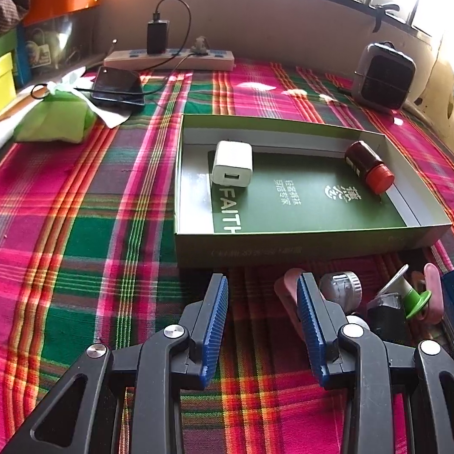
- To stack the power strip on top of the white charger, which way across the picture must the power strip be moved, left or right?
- Right.
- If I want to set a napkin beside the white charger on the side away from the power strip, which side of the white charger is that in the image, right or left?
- Right.
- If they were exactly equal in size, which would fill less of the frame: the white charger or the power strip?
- The power strip.
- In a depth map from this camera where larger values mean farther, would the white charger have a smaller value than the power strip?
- Yes.
